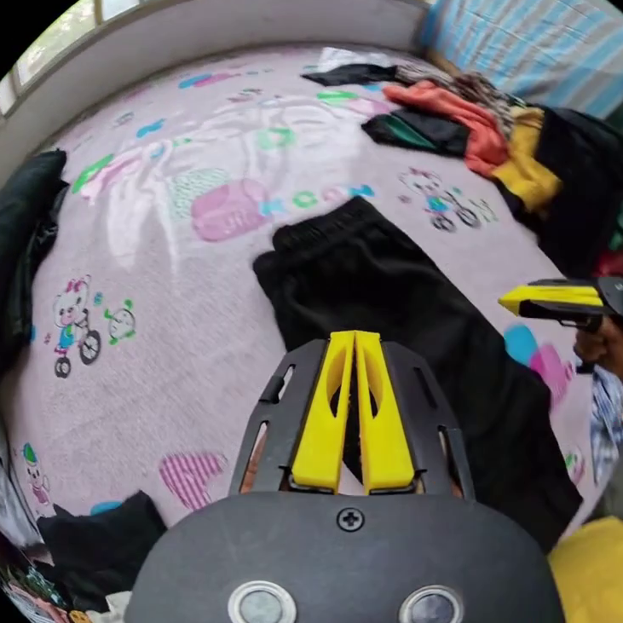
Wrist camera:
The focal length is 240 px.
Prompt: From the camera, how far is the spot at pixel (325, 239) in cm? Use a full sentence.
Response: The spot at pixel (325, 239) sits 27.8 centimeters from the camera.

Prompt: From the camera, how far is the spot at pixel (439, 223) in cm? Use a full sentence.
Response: The spot at pixel (439, 223) sits 39.5 centimeters from the camera.

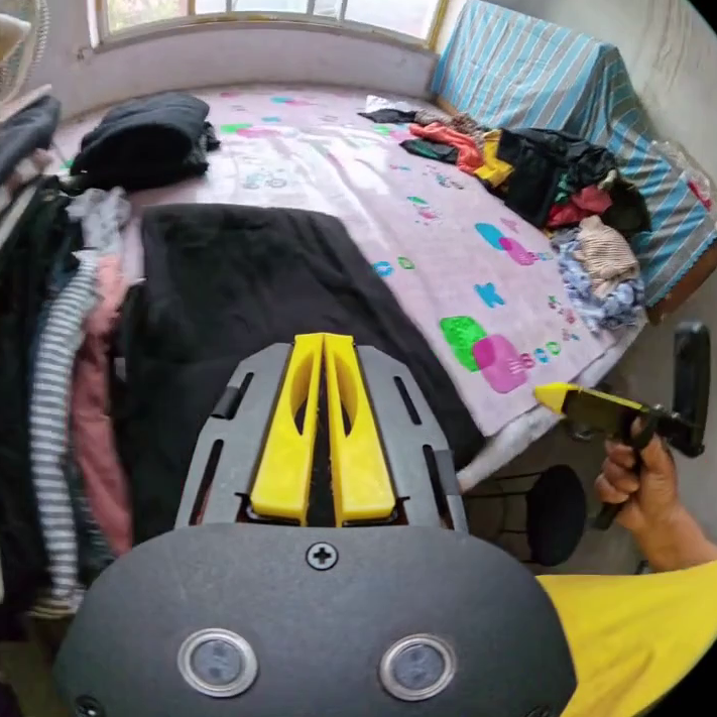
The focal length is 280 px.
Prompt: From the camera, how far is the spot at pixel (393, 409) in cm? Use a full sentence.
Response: The spot at pixel (393, 409) sits 8.9 centimeters from the camera.

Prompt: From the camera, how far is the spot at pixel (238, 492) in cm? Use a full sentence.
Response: The spot at pixel (238, 492) sits 6.1 centimeters from the camera.

